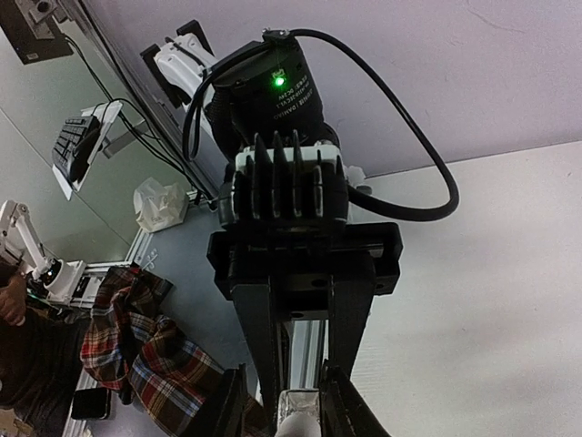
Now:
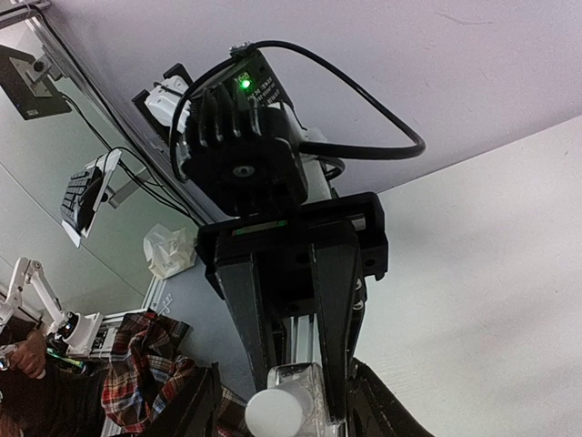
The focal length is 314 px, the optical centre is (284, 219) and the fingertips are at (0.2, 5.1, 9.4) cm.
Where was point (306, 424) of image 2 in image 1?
out of view
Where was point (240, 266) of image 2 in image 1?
[257, 287]
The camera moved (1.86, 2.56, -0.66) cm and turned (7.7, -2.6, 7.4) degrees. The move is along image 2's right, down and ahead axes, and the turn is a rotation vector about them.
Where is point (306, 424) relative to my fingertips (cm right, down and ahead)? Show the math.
Match in image 1: out of view, so can't triangulate
Estimated depth ≈ 8.6 cm
Right of the camera ≈ 0.7 cm
Down from the camera ≈ 6.6 cm
From the fingertips = (right, down, depth) - fingertips = (0.7, 6.6, 8.6) - (0.2, 5.1, 9.4) = (0.5, 1.5, -0.8) cm
If I closed now, would that point be between the fingertips? yes
